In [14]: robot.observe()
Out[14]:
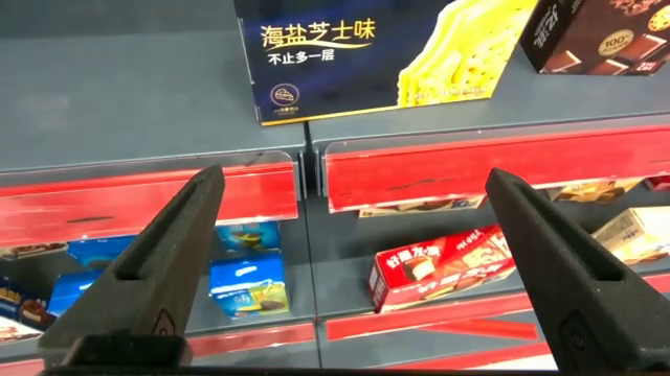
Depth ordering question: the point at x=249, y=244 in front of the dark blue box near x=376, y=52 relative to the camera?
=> no
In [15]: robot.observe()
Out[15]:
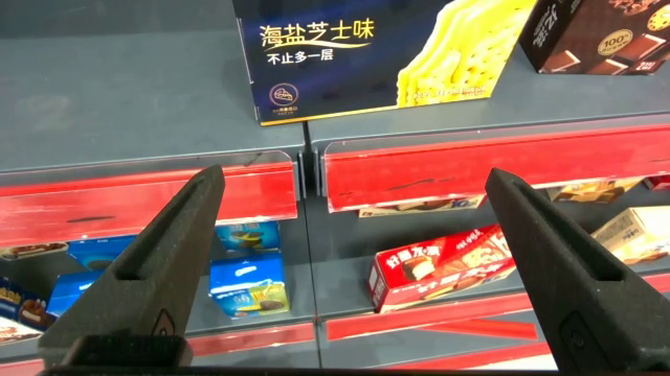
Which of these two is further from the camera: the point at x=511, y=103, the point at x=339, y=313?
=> the point at x=339, y=313
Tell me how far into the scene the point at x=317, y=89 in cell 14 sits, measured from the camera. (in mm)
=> 211 millimeters
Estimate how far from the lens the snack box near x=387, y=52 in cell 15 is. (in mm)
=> 199 millimeters
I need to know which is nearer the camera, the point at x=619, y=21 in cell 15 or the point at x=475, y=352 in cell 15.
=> the point at x=619, y=21 in cell 15
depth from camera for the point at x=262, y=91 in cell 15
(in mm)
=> 204 millimeters
